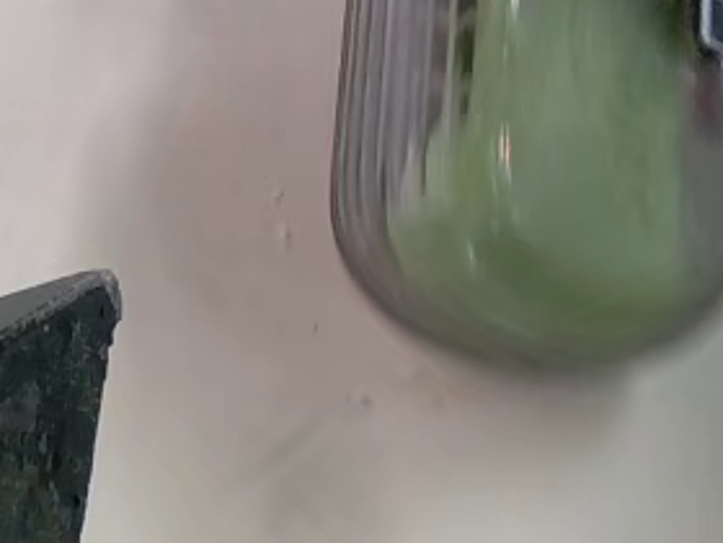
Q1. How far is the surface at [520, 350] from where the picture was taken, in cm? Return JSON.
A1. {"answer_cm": 14.3}

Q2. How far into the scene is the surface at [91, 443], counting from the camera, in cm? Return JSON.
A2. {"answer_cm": 9.3}

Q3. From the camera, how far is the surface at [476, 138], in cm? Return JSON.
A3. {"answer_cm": 13.0}

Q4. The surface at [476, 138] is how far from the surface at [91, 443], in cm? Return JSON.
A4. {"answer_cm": 6.3}

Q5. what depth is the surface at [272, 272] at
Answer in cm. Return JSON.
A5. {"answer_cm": 18.3}

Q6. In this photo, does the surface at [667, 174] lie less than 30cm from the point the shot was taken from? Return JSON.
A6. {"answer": true}

